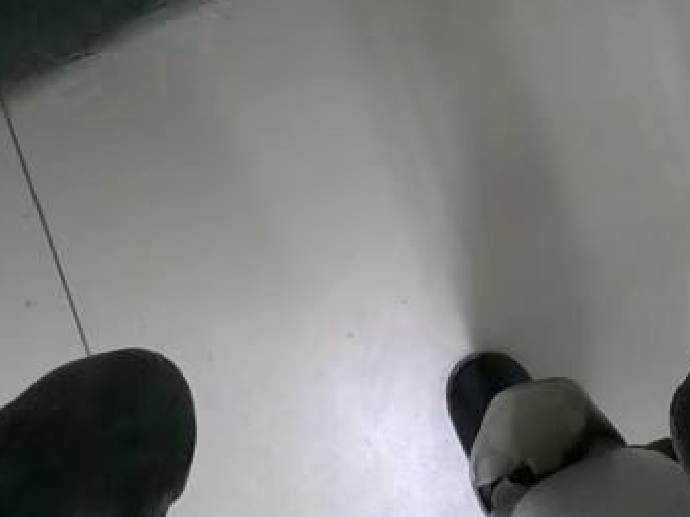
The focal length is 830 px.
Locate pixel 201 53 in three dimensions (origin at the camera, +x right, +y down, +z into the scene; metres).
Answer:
(-0.105, -0.151, 0.635)

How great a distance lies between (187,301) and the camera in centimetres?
63.4

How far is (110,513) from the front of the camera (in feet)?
0.252

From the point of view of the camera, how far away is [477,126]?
0.620m

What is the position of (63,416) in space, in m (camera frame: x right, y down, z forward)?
(-0.027, 0.015, 0.079)

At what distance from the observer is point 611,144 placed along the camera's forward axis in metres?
0.611

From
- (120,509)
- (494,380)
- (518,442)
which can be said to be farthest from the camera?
(494,380)

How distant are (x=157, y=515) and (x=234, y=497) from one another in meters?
0.564

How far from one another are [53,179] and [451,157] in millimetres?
303

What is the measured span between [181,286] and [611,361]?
0.329 meters

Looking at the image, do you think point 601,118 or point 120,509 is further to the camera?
point 601,118

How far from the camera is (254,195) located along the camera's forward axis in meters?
0.632

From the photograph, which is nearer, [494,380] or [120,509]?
[120,509]

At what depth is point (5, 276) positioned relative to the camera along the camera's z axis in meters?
0.644

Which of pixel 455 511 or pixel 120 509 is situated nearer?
pixel 120 509

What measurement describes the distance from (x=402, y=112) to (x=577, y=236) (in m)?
0.159

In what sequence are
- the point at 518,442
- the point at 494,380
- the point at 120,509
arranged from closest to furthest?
the point at 120,509, the point at 518,442, the point at 494,380

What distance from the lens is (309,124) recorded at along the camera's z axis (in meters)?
0.630

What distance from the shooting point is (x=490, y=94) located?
620 millimetres

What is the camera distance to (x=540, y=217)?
2.013 feet

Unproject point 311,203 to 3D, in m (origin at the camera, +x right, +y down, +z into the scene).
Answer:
(-0.024, -0.040, 0.629)

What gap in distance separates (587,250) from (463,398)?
0.143m

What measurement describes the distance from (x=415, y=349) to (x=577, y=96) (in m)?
0.222
